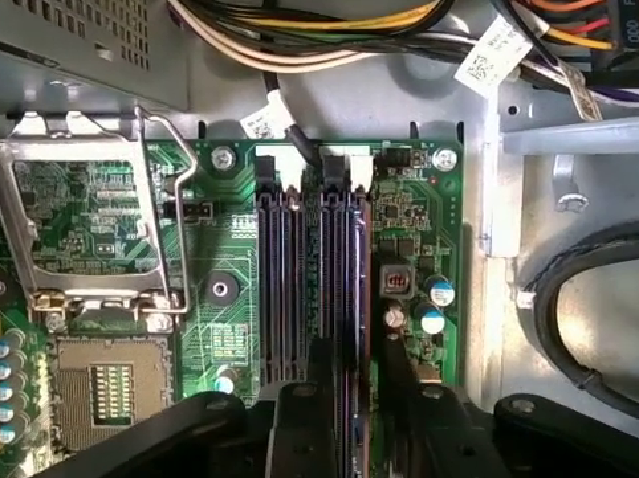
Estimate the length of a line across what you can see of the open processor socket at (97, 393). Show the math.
Physical span ≈ 3.9 cm
Opposite edges: (55, 393), (170, 393)
Apparent span = 170 - 55 = 115 px
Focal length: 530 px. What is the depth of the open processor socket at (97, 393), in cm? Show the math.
Distance = focal length · physical span / apparent span = 530 · 3.9 / 115 = 18.0 cm
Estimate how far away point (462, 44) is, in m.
0.166
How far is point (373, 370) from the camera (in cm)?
16.6
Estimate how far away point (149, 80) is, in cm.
13.7
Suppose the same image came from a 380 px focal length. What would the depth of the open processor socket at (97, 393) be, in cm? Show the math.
Distance = focal length · physical span / apparent span = 380 · 3.9 / 115 = 12.9 cm
